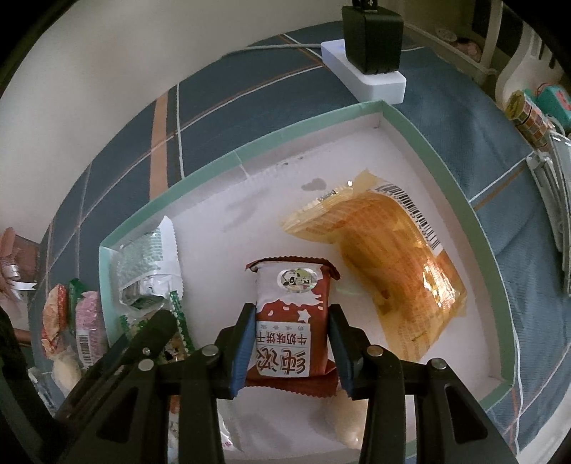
Which one is closer up, pixel column 281, row 311 or pixel column 394, row 407? Pixel column 394, row 407.
Which one is closer up, pixel column 398, row 139 or pixel column 113, row 287? Pixel column 398, row 139.
Report the point-to-point distance between pixel column 398, row 139 and pixel column 258, row 226. (in cm) 13.1 cm.
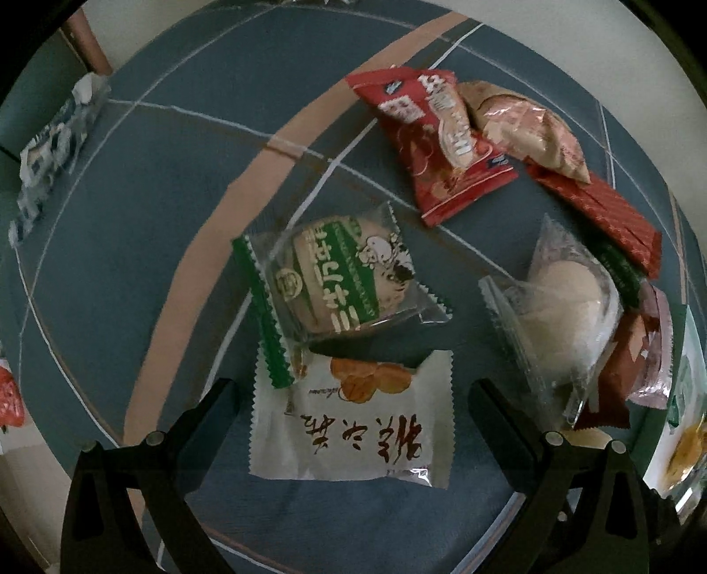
Which one is closer up, pixel column 370, row 96 or pixel column 311, row 98? Pixel column 370, row 96.
Which one is closer up, pixel column 218, row 329 or pixel column 189, row 104? Pixel column 218, row 329.
Report the point-to-point distance between pixel column 279, row 194 and pixel column 311, row 98. (in cm) 8.1 cm.
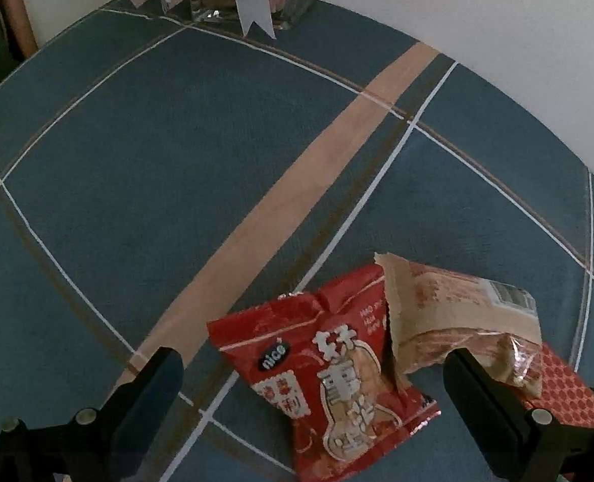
Which one is closer up, pixel column 566, row 284 or pixel column 436, row 453? Pixel column 436, row 453.
Which one is closer up, pixel column 210, row 281 or pixel column 334, row 331? Pixel column 334, row 331.
Report the point-to-point distance between pixel column 566, row 284 and pixel column 210, row 281. (in cm) 25.0 cm.
